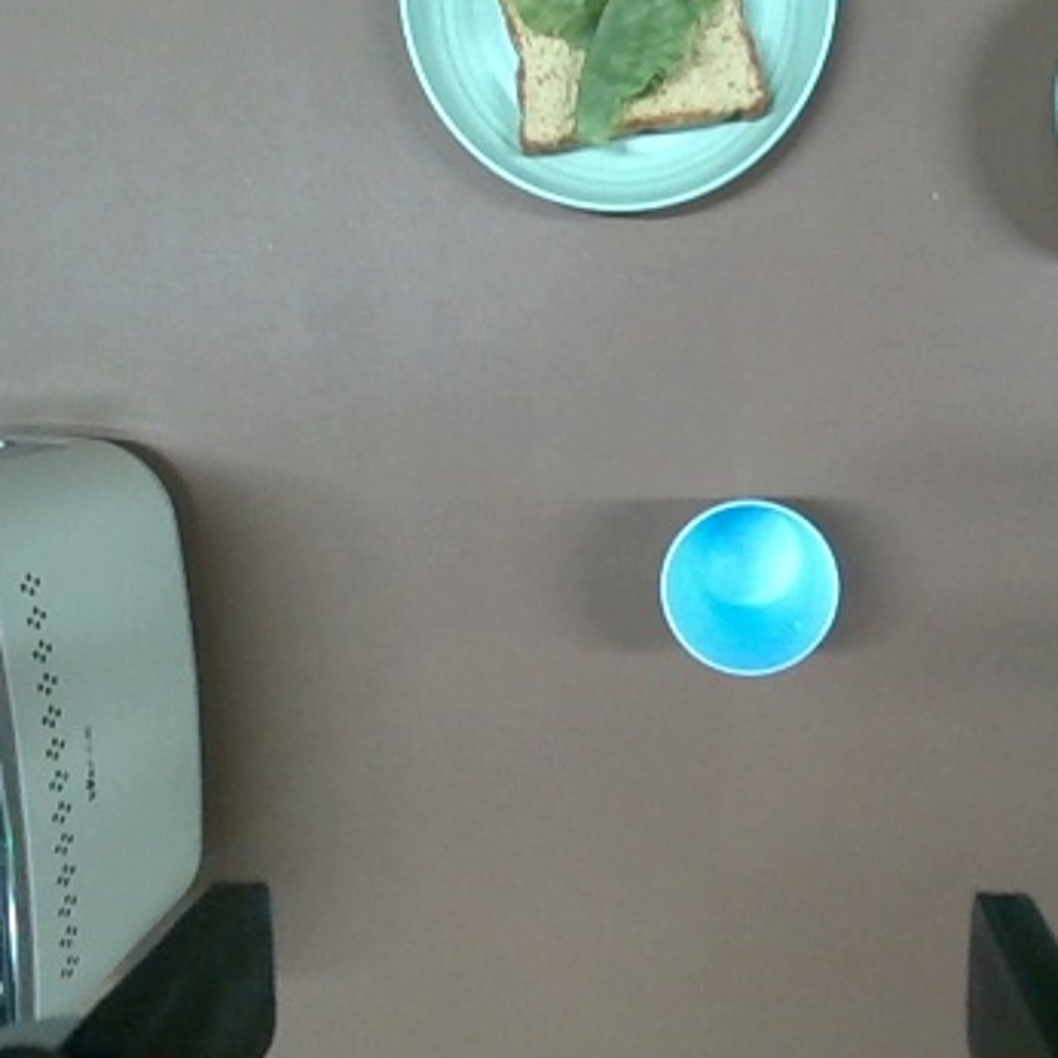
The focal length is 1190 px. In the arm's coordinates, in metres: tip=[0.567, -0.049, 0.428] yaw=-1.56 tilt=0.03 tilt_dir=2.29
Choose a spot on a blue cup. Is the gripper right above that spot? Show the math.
Blue cup: at (744, 573)
Spot straight below the gripper: (694, 545)
Error right in the picture ≈ 0.025 m
Error up in the picture ≈ -0.014 m
Picture right, in the arm's axes = (cos(yaw), sin(yaw)) = (cos(-1.56), sin(-1.56)) = (0.011, -1.000)
Picture up, in the arm's axes = (-sin(yaw), cos(yaw)) = (1.000, 0.011)
Move = error right · picture right + error up · picture up = 0.025 · (0.011, -1.000) + (-0.014) · (1.000, 0.011) = (-0.014, -0.025) m
Target = tip + move = (0.567, -0.049) + (-0.014, -0.025) = (0.553, -0.074) m
Distance to move = √((-0.014)² + (-0.025)²) = 0.029 m
Lined up (within 0.02 m)? 0.029 ≥ 0.02, so no
